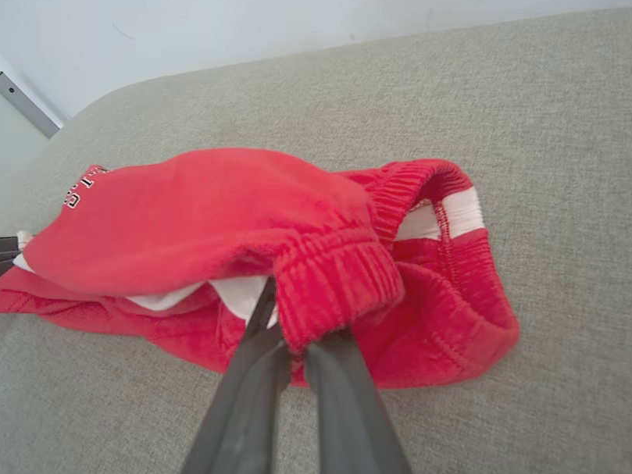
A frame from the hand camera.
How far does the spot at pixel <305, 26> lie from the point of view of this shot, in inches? 20.4
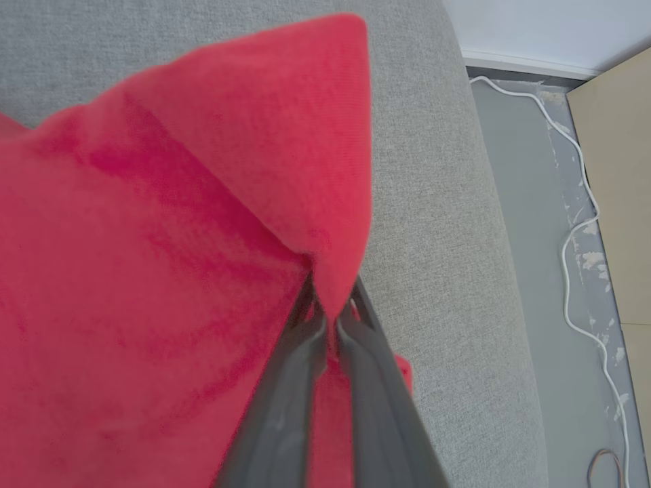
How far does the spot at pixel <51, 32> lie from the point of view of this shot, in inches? 6.1
